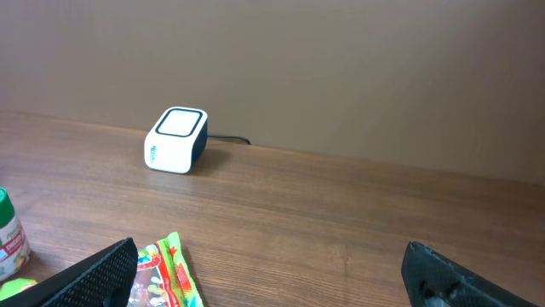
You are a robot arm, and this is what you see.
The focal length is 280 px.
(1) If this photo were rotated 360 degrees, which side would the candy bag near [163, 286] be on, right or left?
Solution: left
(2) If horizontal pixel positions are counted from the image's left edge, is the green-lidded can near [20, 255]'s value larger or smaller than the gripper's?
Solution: smaller
